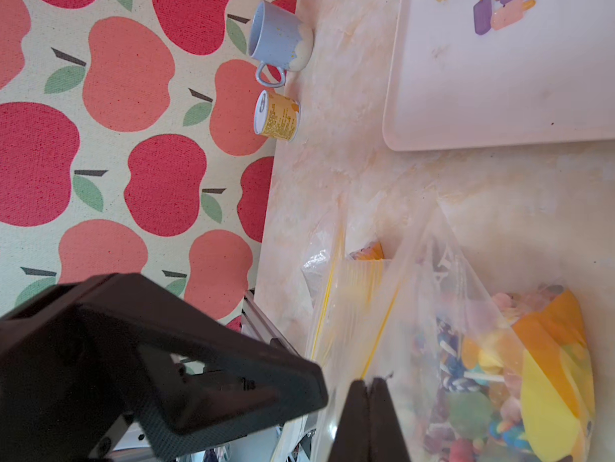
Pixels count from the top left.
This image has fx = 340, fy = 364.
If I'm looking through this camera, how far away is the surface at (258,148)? Around 771 millimeters.
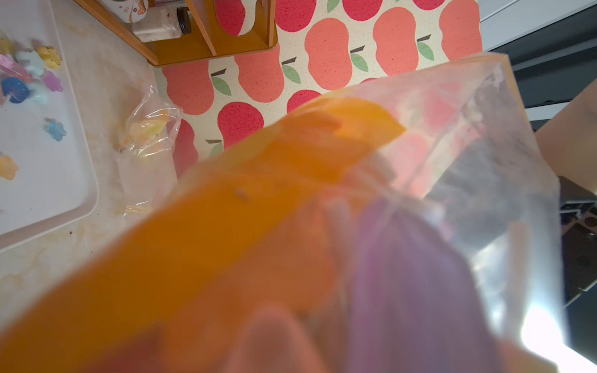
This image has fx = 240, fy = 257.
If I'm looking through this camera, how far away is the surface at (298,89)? Around 700 millimeters.
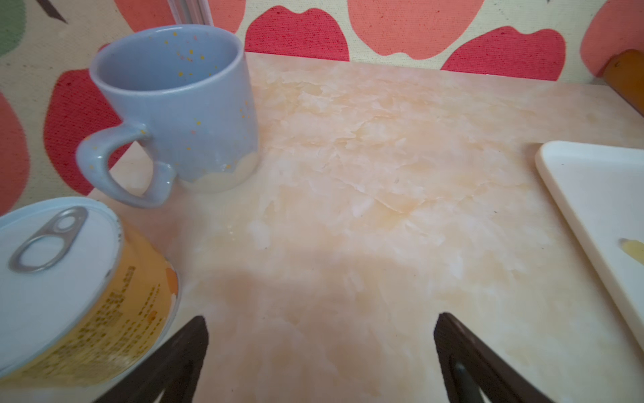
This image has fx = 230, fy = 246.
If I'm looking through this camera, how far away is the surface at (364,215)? Around 193 millimeters.
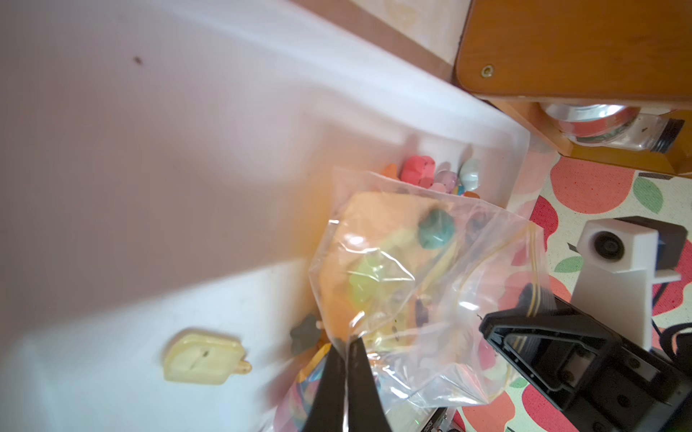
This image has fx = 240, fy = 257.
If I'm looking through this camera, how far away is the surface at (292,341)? Around 128 millimeters.
